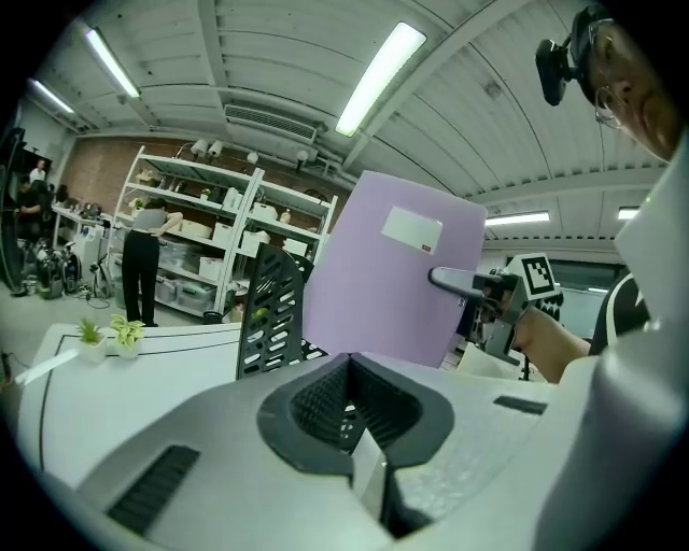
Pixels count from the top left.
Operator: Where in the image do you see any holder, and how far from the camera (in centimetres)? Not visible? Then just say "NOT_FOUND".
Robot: (x=271, y=312), 26 centimeters
